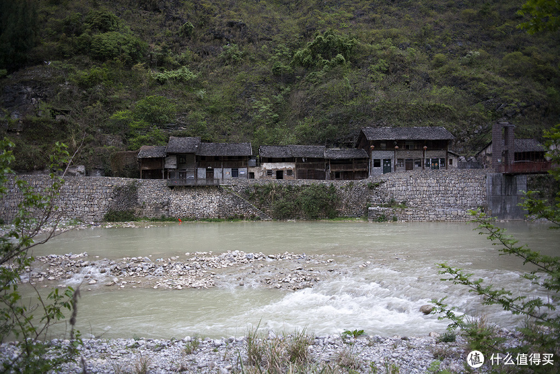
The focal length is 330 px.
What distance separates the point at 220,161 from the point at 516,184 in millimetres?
26738

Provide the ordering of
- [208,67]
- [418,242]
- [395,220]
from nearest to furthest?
[418,242]
[395,220]
[208,67]

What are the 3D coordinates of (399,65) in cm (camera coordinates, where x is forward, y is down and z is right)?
(5319, -1976, 1954)

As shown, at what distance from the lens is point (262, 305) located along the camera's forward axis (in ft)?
28.0

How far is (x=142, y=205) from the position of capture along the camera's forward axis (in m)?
28.5

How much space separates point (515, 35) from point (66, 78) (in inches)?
3056

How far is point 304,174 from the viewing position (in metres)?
34.8

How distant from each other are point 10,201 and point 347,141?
111 feet

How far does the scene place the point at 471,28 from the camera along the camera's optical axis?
65.6 m

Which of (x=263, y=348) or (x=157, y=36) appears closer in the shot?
(x=263, y=348)

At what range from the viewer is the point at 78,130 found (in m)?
38.8

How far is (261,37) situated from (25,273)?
204ft

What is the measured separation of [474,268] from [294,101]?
133ft

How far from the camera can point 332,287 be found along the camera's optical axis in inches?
387

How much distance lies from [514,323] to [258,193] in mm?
23190

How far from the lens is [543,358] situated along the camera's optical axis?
3.66 metres

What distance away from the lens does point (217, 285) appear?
10406 millimetres

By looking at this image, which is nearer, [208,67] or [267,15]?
[208,67]

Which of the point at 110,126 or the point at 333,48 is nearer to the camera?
the point at 110,126

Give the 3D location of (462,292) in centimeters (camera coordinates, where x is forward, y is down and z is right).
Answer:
(848, 274, 477)

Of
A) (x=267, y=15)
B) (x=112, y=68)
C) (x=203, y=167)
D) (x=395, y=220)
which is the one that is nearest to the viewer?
(x=395, y=220)

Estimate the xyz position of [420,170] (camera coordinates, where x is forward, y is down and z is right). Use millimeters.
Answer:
(27875, -1453, 12067)

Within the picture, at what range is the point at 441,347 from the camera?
5746 mm
